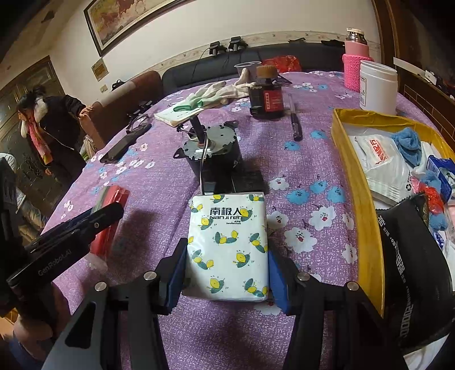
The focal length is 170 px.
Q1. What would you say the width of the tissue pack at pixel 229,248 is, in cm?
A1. 5.0 centimeters wide.

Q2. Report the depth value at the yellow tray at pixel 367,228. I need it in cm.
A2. I'd estimate 9.2 centimeters.

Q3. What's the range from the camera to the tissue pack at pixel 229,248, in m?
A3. 0.104 meters, roughly.

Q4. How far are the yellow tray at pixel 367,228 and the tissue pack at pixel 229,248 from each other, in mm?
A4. About 100 millimeters.

